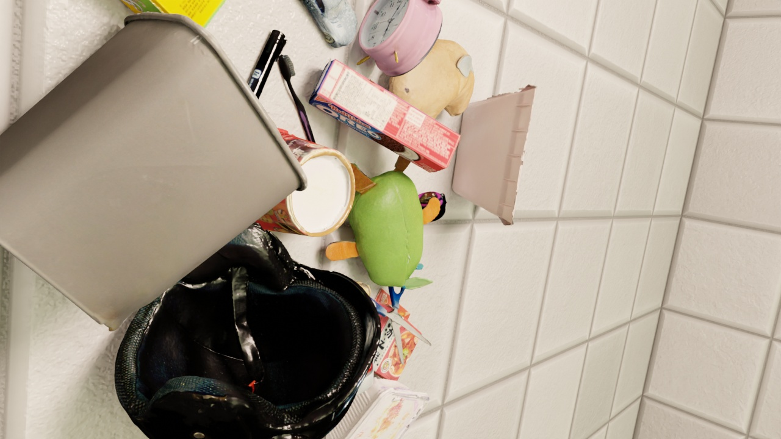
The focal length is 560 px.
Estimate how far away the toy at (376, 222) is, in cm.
85.9
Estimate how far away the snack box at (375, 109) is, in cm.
76.5
